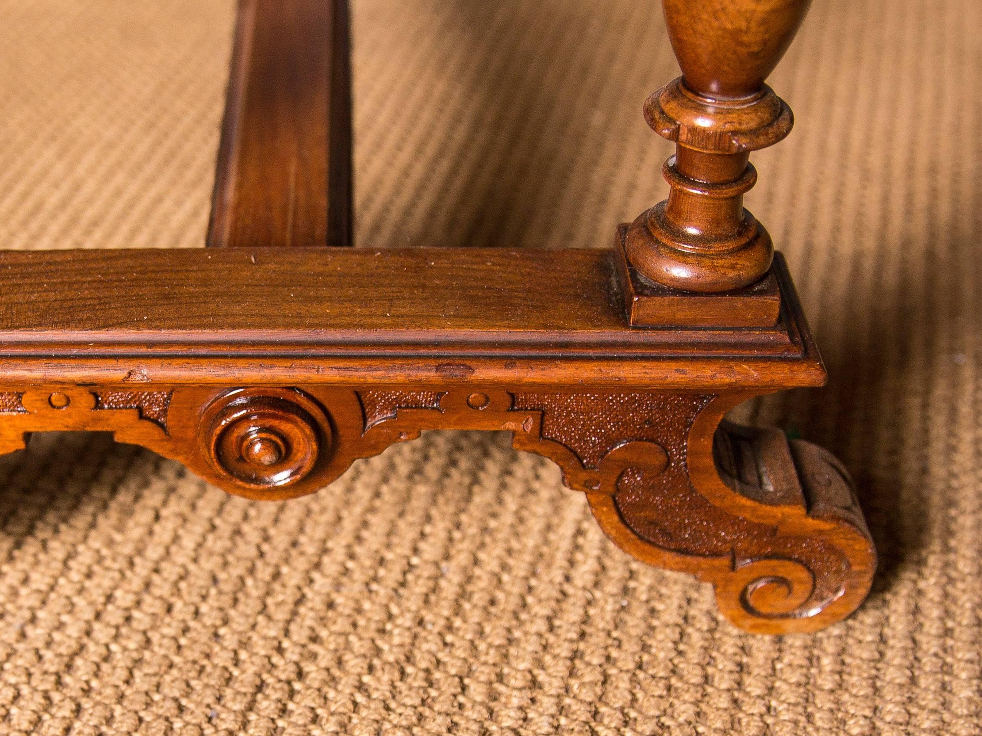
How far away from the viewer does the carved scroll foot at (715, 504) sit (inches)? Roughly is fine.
The camera is 43 inches from the carved scroll foot at (715, 504).
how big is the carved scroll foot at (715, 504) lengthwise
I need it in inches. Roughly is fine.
Somewhere around 8 inches.
